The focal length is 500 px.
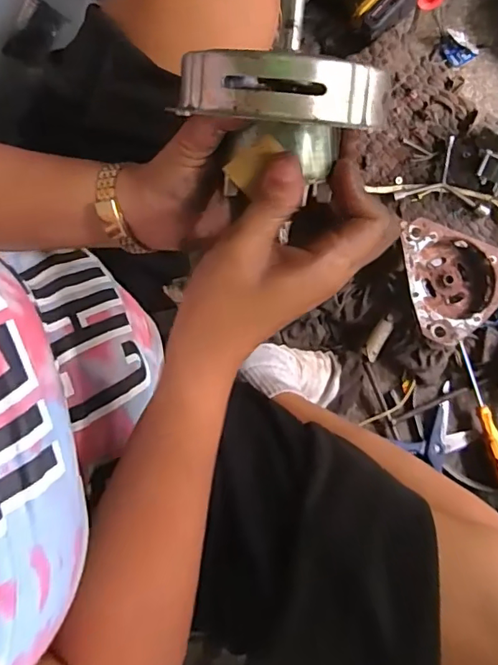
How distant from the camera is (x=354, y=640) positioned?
19.18 inches

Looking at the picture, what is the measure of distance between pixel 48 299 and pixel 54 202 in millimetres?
66

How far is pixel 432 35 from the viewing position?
69.9 cm

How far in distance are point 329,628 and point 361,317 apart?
366 millimetres

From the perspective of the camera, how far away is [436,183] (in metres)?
0.706

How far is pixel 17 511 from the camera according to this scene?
25.0 cm

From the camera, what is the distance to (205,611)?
0.531m

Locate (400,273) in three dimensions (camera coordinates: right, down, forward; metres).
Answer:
(0.222, -0.107, 0.702)

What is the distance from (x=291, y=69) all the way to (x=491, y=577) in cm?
40.9

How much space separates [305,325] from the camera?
29.29 inches

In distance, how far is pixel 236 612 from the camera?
1.686 ft

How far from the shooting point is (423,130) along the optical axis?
708 millimetres

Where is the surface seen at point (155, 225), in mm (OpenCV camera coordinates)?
(-53, -72, 288)

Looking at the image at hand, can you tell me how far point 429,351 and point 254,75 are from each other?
0.605m

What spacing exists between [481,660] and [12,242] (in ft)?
1.447

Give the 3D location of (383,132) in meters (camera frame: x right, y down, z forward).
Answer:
(0.218, -0.335, 0.715)

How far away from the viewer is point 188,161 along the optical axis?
0.249 meters

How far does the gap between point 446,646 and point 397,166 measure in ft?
1.863
